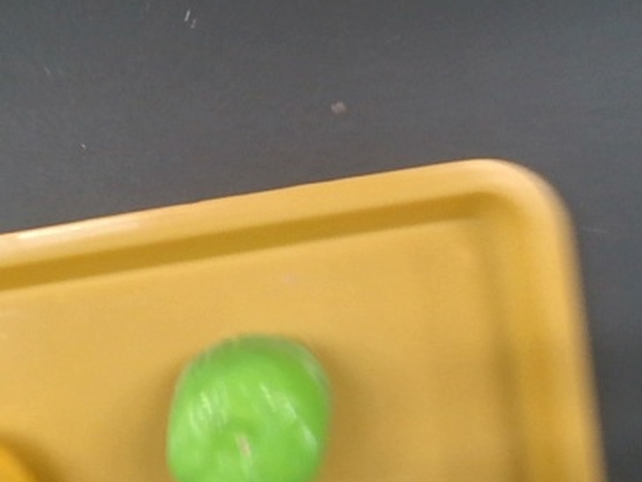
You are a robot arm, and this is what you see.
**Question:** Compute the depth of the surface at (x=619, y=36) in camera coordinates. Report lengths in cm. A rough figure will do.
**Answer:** roughly 35 cm

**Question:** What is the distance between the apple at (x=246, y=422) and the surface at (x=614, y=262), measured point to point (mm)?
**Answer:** roughly 206 mm

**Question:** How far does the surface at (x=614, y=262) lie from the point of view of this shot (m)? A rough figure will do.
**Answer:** roughly 0.34 m

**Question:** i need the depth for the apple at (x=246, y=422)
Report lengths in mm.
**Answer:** roughly 245 mm

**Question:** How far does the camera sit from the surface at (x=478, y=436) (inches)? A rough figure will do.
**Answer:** roughly 13 in

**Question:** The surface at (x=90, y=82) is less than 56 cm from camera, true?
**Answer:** yep

